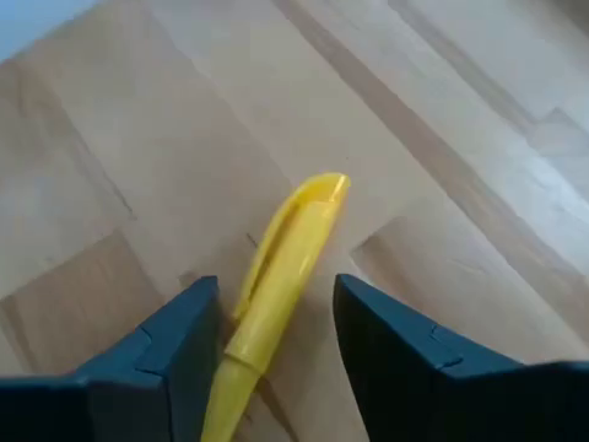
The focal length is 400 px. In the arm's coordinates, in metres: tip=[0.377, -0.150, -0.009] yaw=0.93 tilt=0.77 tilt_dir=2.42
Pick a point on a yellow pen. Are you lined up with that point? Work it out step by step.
Yellow pen: at (276, 281)
Spot straight below the gripper: (274, 290)
Offset right in the image ≈ 0.000 m
Offset up in the image ≈ 0.001 m
Image right, in the arm's axes = (cos(yaw), sin(yaw)) = (cos(0.93), sin(0.93)) = (0.598, 0.802)
Image up, in the arm's axes = (-sin(yaw), cos(yaw)) = (-0.802, 0.598)
Move = offset right × image right + offset up × image up = 0.000 × (0.598, 0.802) + 0.001 × (-0.802, 0.598) = (-0.001, 0.001) m
New position = tip + move = (0.377, -0.150) + (-0.001, 0.001) = (0.376, -0.149) m
Distance to move = √((-0.001)² + 0.001²) = 0.001 m
Lined up (within 0.02 m)? 0.001 < 0.02, so yes
